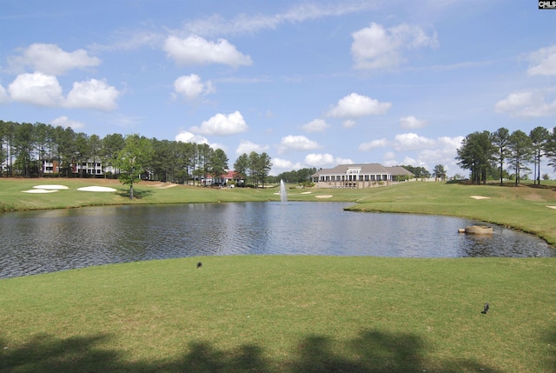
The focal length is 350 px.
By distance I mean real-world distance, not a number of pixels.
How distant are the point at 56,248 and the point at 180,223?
56.1 feet

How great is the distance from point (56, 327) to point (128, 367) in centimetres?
365

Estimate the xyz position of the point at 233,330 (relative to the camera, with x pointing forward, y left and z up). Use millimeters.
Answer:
(9109, 1148, -3702)

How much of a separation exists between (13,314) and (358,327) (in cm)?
1017

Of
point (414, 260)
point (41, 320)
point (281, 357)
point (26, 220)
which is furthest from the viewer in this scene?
point (26, 220)

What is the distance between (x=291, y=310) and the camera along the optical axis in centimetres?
1061

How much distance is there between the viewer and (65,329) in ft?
30.9

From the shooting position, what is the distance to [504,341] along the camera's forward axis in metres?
8.59

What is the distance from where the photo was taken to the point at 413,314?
33.9 feet

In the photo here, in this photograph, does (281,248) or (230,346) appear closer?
(230,346)

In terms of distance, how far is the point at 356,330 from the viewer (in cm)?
910

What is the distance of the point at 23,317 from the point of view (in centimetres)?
1034

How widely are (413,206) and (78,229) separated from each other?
170ft

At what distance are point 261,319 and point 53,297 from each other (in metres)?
7.81

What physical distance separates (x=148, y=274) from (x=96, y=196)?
65387mm

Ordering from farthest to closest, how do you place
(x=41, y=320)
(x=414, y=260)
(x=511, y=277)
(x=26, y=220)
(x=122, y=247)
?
(x=26, y=220), (x=122, y=247), (x=414, y=260), (x=511, y=277), (x=41, y=320)

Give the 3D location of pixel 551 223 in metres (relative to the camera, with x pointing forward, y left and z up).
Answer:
(37.16, -28.60, -3.91)

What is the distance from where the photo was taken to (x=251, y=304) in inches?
441

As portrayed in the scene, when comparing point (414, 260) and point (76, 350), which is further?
point (414, 260)

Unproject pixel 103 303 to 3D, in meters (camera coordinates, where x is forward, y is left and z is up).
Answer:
(11.70, 5.74, -3.84)

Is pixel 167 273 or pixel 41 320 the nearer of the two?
pixel 41 320

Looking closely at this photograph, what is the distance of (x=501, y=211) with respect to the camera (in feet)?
161

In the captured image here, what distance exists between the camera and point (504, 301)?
38.0 feet
